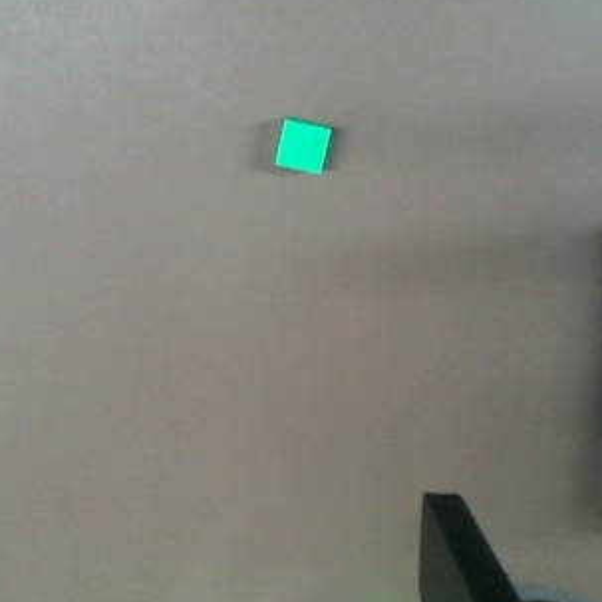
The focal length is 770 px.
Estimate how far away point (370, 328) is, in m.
0.64
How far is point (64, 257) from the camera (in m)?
0.64
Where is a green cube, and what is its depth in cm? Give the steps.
Position in the image: (302, 146)
Endpoints: (281, 141), (327, 152)
Size in the image = √((327 − 281)² + (152 − 141)²) = 47 px
Real size ≈ 3.6 cm
Distance from the camera = focal length × real size / size in the image = 770 × 3.6 / 47 = 59.0 cm
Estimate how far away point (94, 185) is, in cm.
62.0
